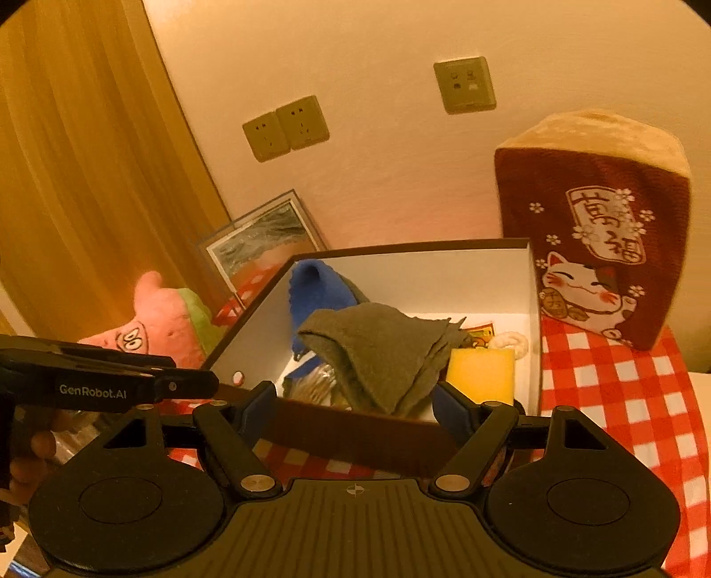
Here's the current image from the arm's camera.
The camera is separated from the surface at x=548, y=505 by 0.05 meters.
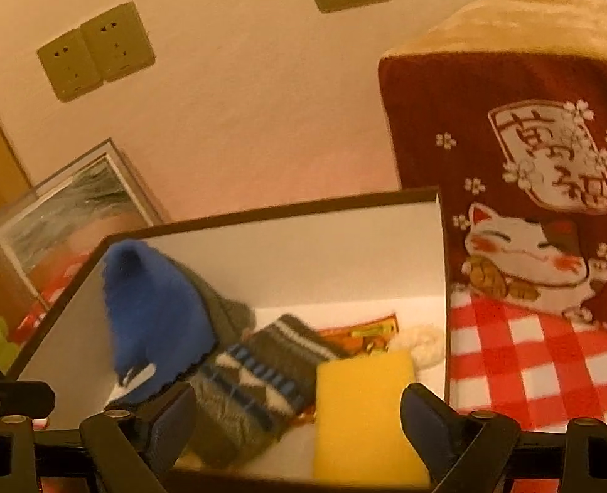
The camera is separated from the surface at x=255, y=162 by 0.61 meters.
